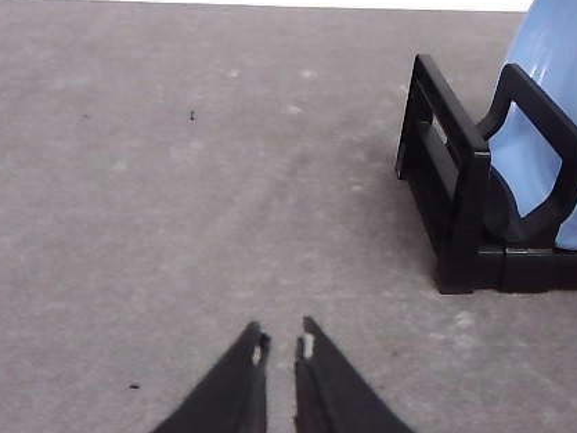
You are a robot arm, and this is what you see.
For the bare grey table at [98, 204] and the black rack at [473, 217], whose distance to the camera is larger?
The bare grey table
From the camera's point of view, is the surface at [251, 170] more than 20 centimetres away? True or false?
True
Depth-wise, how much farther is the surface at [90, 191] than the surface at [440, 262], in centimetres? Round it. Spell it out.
Six centimetres
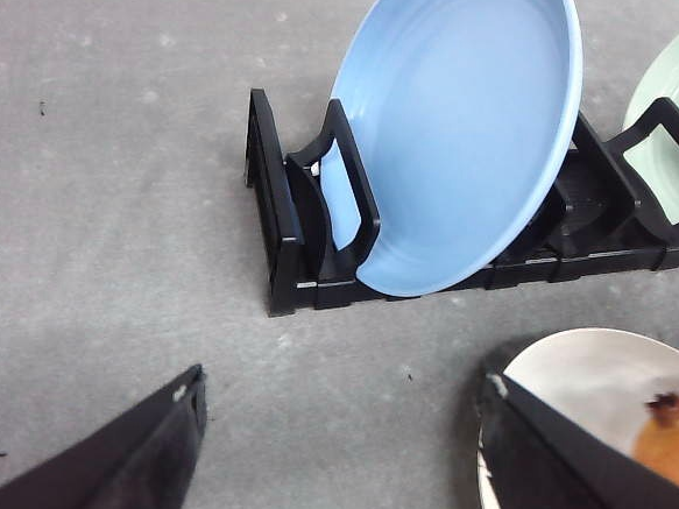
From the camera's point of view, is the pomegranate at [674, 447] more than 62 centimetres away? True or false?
False
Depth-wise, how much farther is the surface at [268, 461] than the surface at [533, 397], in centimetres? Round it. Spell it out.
Seventeen centimetres
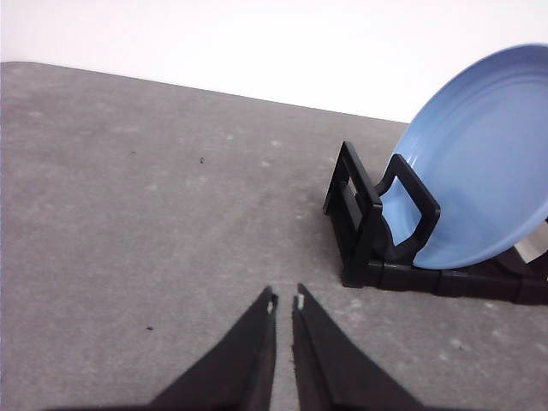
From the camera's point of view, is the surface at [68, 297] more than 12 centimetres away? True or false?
True
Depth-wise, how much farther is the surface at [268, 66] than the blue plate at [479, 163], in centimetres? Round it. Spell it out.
Thirty-four centimetres
